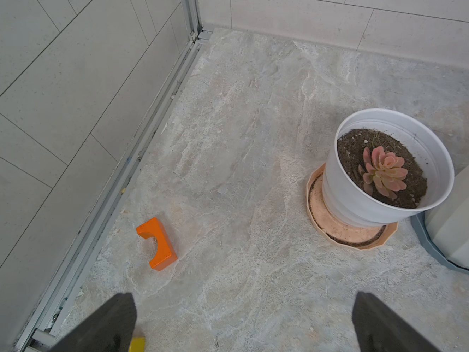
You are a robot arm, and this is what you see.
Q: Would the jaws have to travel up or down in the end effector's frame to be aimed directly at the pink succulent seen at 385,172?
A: To aim directly at the pink succulent seen at 385,172, the end effector must shift, in its own frame, down.
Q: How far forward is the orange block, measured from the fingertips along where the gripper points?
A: Along the gripper's pointing direction, the orange block lies ahead of the fingertips by 18.8 cm.
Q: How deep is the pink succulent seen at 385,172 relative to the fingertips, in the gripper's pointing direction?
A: The approach depth from the fingertips to the pink succulent seen at 385,172 is about 18.7 cm.
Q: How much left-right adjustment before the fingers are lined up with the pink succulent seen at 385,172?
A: Seen from the wrist camera, the pink succulent seen at 385,172 is offset from the fingertips by 16.8 cm to the right.
